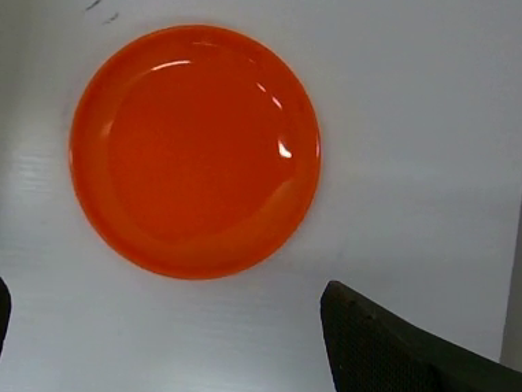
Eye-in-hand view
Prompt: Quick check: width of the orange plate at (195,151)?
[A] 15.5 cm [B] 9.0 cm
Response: [A] 15.5 cm

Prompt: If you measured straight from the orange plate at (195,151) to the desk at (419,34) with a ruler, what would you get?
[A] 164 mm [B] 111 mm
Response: [A] 164 mm

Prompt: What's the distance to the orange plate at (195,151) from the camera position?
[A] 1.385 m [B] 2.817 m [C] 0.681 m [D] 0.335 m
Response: [D] 0.335 m

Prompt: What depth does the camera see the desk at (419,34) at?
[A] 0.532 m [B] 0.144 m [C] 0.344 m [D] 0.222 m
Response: [C] 0.344 m

